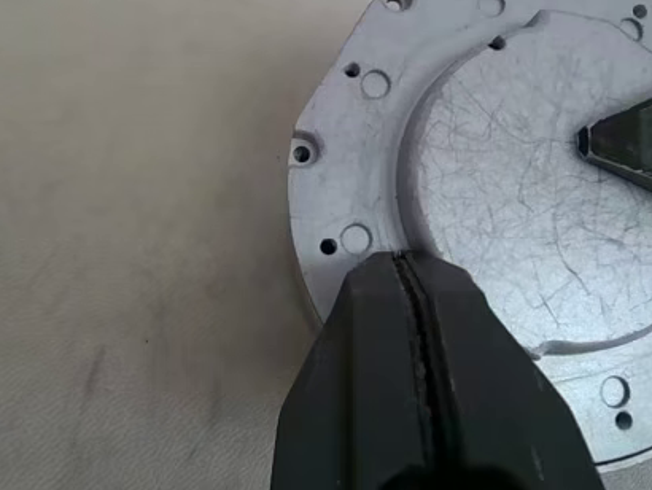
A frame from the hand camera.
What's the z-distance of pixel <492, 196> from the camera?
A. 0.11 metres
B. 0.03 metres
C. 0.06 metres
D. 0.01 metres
A. 0.11 metres
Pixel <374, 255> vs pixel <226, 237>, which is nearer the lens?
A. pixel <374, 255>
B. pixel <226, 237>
A. pixel <374, 255>
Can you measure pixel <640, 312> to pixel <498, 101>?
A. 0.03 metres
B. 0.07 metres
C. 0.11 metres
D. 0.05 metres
D. 0.05 metres
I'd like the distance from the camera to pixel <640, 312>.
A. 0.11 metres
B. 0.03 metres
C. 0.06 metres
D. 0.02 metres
A. 0.11 metres
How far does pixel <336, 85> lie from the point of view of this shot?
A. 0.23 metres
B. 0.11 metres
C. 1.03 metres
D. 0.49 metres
B. 0.11 metres
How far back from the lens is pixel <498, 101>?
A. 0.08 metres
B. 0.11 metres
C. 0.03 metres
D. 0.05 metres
B. 0.11 metres
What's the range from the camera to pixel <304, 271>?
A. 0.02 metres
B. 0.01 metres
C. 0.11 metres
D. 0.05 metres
C. 0.11 metres
